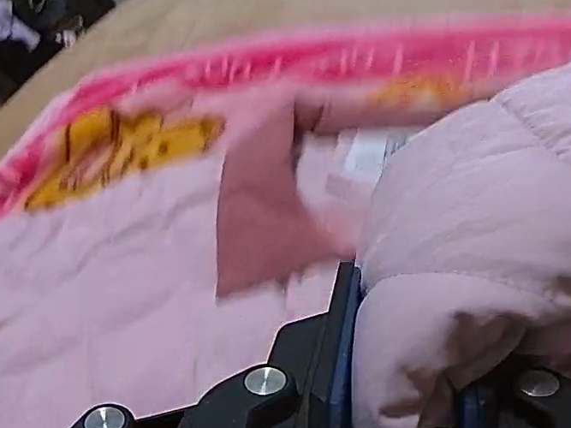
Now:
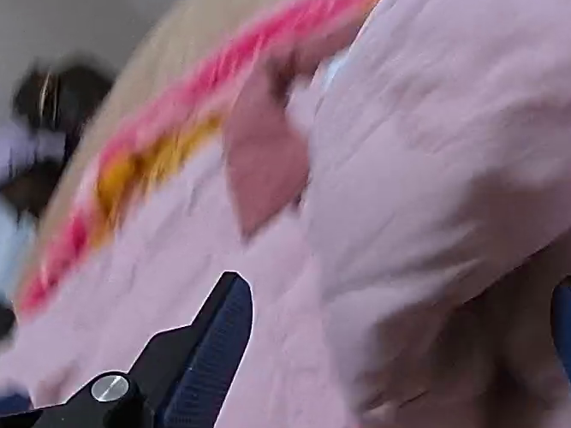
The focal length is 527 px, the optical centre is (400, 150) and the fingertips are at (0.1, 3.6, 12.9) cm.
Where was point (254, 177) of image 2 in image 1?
[247, 234]
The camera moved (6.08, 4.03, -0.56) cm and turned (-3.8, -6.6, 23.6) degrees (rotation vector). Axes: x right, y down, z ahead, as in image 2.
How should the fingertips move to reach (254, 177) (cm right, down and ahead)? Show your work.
In image 1: (247, 234)
Lens distortion: small
Corrected for the turn = (247, 234) rotated by (3.8, 6.6, -23.6) degrees = (348, 238)
Parallax in x = 348 − 254 = 94 px
Pixels from centre = 348 − 400 = -52 px
Depth = (focal length × move right − pixels from centre × move ahead) / parallax = (527 × 6.08 − (-52) × (-0.56)) / 94 = (3204.16 − 29.12) / 94 = 3175.04 / 94 = 33.8 cm
Right of the camera ≈ -9.6 cm
Down from the camera ≈ 1.8 cm
Offset = (right, down, depth) − fingertips = (-9.6, 1.8, 33.8) − (0.1, 3.6, 12.9) = (-9.7, -1.8, 20.9) cm
Is that point where the fingertips would close? no
